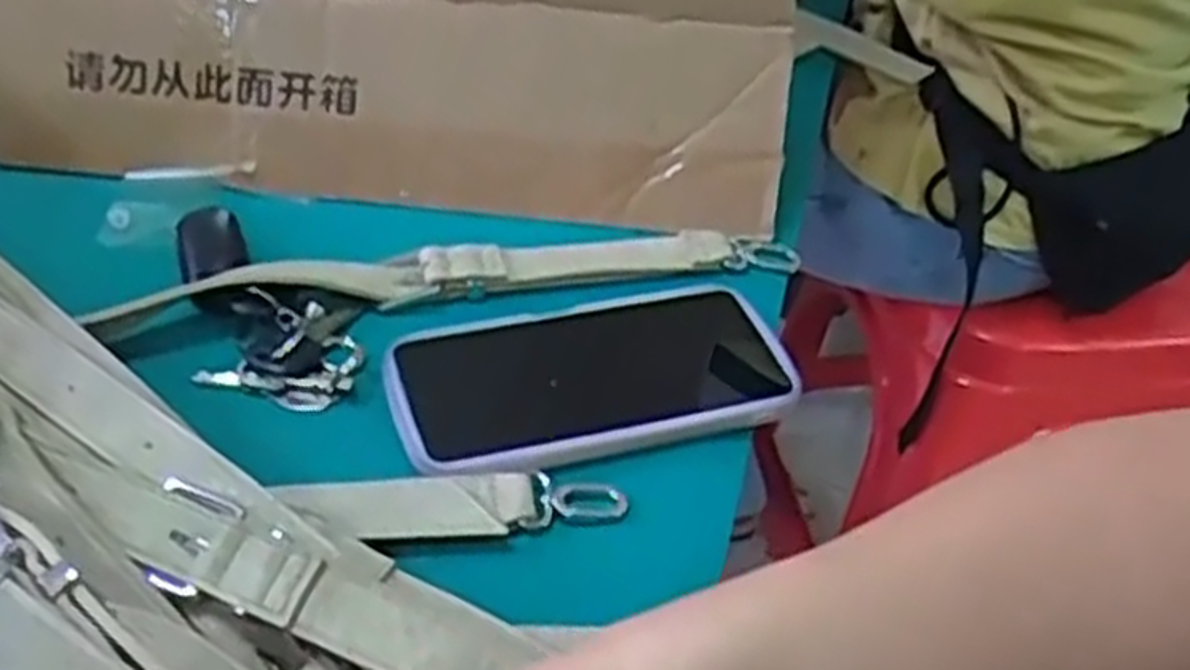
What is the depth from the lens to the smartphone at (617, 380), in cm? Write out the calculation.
Edges: (391, 414), (786, 351)
Real size parallel to the image plane ≈ 17.2 cm
Size in pixels = √((786 - 391)² + (414 - 351)²) = 400 px
Focal length ≈ 1190 px
Depth = focal length · real size / size in pixels = 1190 · 17.2 / 400 = 51.2 cm
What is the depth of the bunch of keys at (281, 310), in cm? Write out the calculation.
Edges: (175, 228), (364, 363)
Real size parallel to the image plane ≈ 10.4 cm
Size in pixels = √((364 - 175)² + (363 - 228)²) = 232 px
Depth = focal length · real size / size in pixels = 1190 · 10.4 / 232 = 53.3 cm
